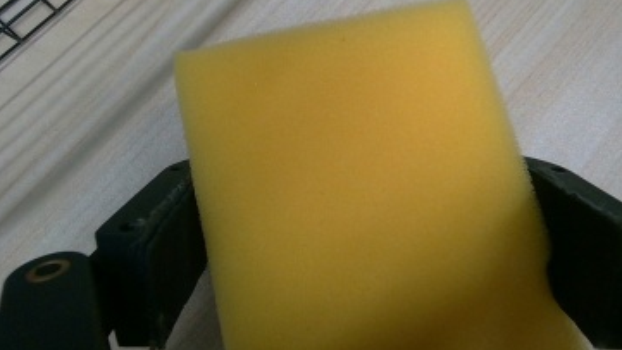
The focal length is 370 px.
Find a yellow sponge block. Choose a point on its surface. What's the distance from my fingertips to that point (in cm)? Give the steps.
Where the fingertips would meet: at (361, 173), depth ≈ 11.2 cm
Yellow sponge block: at (376, 243), depth ≈ 7.5 cm
Ahead = object depth - fingertip depth = 7.5 - 11.2 = -3.7 cm
Right of the fingertips ≈ -0.1 cm
Down from the fingertips ≈ 1.2 cm
Distance = sqrt(ahead^2 + right^2 + down^2) = sqrt((-3.7)^2 + (-0.1)^2 + 1.2^2) = 3.9 cm
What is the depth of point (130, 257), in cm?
6.2
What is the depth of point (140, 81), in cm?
11.0
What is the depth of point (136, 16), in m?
0.113
